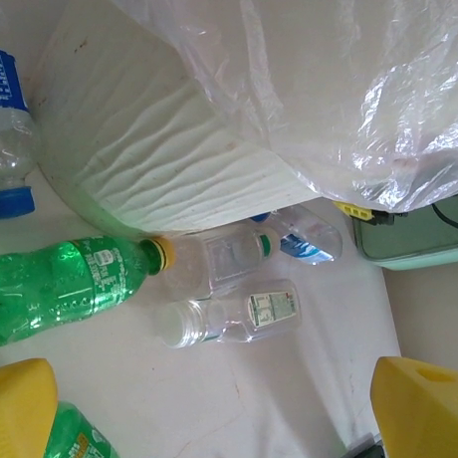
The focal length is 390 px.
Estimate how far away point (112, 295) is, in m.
0.284
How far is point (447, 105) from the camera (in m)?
0.145
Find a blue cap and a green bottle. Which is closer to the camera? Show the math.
Blue cap: at (8, 203), depth ≈ 27.4 cm
Green bottle: at (28, 293), depth ≈ 24.5 cm
Comparison: 24.5 < 27.4
Answer: green bottle
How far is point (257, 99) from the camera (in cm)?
16.1
